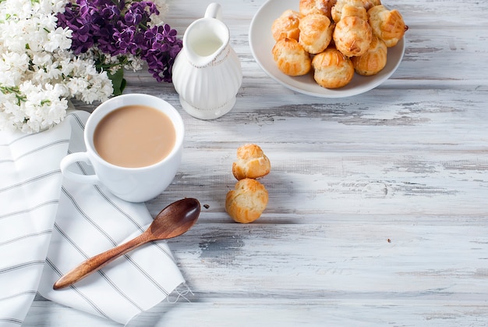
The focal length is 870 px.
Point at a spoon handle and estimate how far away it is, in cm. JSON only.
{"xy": [99, 261], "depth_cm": 80.0}
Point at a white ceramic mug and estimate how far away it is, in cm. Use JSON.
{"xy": [120, 175], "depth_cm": 79.4}
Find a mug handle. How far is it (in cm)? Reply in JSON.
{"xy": [75, 175], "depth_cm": 82.1}
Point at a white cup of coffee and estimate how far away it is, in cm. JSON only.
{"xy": [131, 147], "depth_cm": 80.7}
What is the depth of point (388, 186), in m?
0.88
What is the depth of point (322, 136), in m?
0.92
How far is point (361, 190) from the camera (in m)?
0.88
